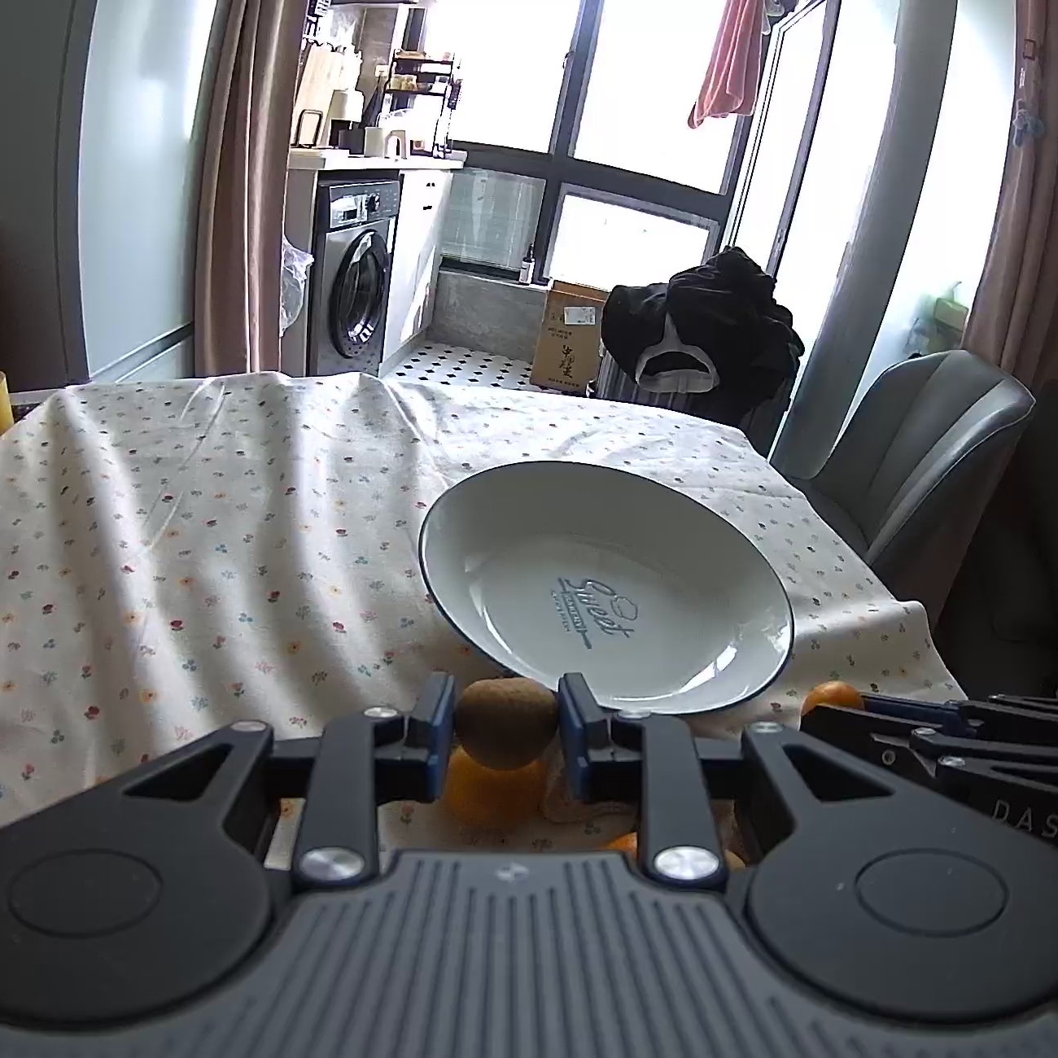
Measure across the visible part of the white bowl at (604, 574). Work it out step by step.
Actual size ≈ 20.4 cm
Edges: (424, 523), (790, 649)
Size in the image = sqrt((790 - 424)^2 + (649 - 523)^2) = 387 px
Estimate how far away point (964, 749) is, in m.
0.129
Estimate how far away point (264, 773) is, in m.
0.083
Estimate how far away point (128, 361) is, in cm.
90.2
